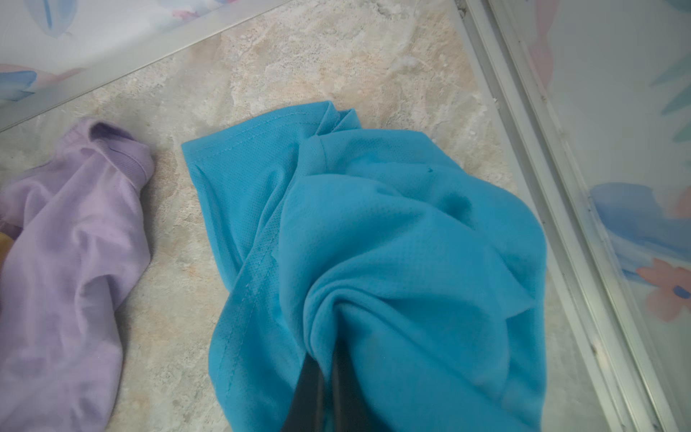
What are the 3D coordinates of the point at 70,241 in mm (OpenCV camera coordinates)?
(-182, 17, 172)

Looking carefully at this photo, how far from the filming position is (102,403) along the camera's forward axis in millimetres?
184

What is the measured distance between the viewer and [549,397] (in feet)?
0.509

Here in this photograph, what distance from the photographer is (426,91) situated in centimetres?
17.8

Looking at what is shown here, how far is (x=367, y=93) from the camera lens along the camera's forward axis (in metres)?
0.184

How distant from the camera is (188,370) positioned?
18.7cm

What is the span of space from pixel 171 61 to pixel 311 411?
0.258 metres

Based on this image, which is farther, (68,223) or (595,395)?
(68,223)

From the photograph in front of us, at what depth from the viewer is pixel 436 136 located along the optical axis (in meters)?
0.175

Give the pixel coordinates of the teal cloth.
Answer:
[373, 224]

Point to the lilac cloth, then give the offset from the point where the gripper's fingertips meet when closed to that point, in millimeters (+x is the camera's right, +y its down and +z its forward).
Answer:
(67, 243), offset (-182, -32, 77)

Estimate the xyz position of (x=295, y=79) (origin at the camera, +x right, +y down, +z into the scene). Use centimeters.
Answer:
(-2.5, -10.1, 19.2)

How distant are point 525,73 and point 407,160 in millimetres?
163

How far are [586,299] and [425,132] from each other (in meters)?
0.158

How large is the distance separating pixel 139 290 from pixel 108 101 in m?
0.157

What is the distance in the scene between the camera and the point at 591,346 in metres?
0.163

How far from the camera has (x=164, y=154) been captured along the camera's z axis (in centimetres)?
20.1

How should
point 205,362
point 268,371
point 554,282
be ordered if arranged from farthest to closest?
point 205,362 > point 554,282 > point 268,371

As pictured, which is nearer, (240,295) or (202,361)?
(240,295)
